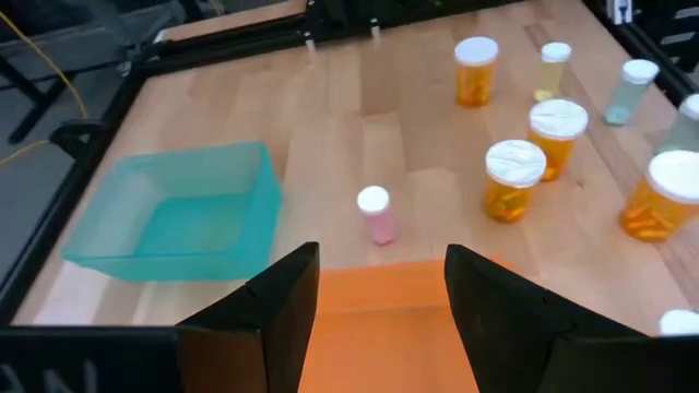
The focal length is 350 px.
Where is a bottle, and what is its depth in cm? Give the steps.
Location: (639, 70)
Edge pixels: (617, 85), (641, 99)
Apparent size = √((641 - 617)² + (99 - 85)²) = 28 px
True size ≈ 2.6 cm
Depth = focal length × true size / apparent size = 350 × 2.6 / 28 = 32.5 cm
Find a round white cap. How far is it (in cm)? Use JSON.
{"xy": [559, 119], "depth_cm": 30.3}
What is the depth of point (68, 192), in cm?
46.6
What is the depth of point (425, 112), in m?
0.440
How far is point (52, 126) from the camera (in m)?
2.455
